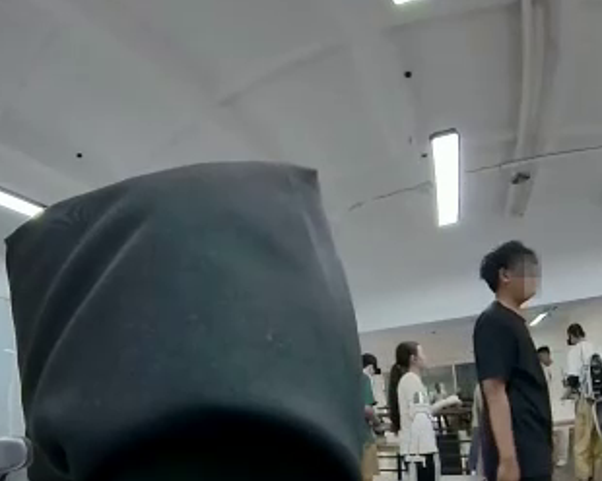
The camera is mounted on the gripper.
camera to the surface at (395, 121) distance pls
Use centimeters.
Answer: approx. 289.2 cm
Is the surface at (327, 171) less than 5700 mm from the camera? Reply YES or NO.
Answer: YES
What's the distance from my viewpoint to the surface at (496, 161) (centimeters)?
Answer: approx. 311.9 cm
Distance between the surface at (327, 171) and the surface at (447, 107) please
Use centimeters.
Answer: approx. 138.2 cm
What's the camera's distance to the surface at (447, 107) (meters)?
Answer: approx. 2.685 m
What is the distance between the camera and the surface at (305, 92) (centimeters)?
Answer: approx. 263.9 cm
